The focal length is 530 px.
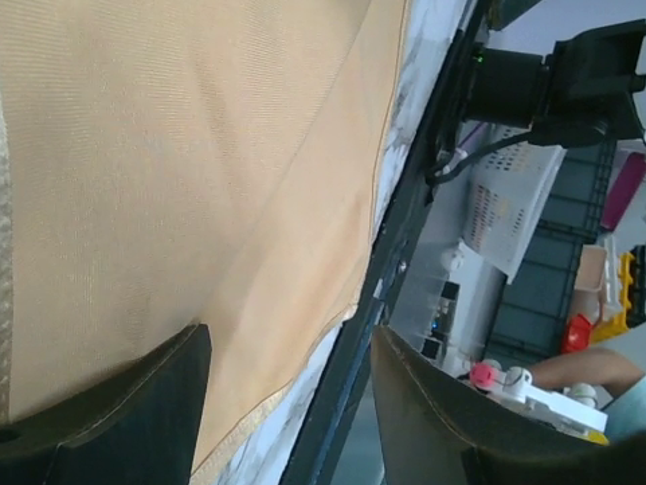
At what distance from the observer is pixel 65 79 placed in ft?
0.279

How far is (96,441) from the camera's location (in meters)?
0.071

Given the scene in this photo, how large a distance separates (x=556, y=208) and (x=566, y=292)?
440 millimetres

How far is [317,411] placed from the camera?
1.048 feet

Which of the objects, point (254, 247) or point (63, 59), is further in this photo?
point (254, 247)

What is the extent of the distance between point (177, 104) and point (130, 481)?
0.076m

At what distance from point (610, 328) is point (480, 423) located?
2558 millimetres

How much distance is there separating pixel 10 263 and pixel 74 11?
0.042m

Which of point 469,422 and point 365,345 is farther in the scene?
point 365,345

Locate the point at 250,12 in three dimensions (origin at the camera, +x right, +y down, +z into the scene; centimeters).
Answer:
(-1.8, -5.8, 13.4)

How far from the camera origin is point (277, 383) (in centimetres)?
22.0

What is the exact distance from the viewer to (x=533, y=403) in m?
1.031

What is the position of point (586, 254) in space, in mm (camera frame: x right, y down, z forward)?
(1196, 57, 2415)

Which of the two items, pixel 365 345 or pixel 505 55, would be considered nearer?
pixel 365 345

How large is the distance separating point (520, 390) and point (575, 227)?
1686 millimetres

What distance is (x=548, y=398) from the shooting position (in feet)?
3.301

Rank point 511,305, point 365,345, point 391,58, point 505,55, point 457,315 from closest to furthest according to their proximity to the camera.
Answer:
1. point 391,58
2. point 365,345
3. point 505,55
4. point 457,315
5. point 511,305

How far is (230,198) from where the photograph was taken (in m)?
0.147

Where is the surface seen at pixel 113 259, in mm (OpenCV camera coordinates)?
(-43, 4, 106)

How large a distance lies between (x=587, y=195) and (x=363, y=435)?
2433 millimetres

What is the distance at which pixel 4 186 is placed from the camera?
0.079 metres

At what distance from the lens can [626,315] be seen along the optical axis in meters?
2.319

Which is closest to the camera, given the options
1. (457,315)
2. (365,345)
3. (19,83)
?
(19,83)
